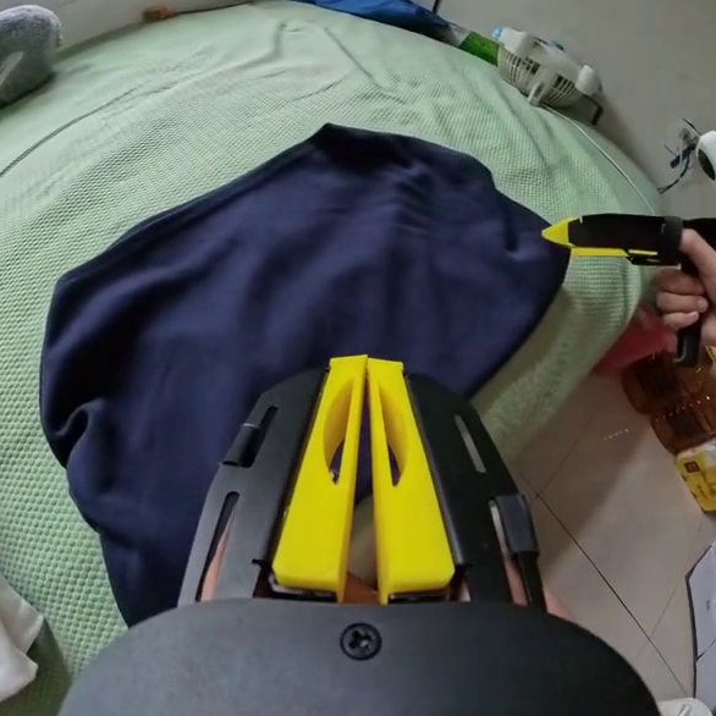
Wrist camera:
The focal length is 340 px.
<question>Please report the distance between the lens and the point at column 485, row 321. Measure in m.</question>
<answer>0.285 metres.</answer>
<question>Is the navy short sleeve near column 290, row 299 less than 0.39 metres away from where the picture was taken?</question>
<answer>Yes.</answer>
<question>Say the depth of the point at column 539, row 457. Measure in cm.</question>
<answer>85.1 centimetres.</answer>
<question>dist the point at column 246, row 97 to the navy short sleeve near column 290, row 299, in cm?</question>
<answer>41.2 centimetres.</answer>
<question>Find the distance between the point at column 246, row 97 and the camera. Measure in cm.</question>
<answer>43.6 centimetres.</answer>
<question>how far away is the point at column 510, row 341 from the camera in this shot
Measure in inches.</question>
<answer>11.1 inches.</answer>
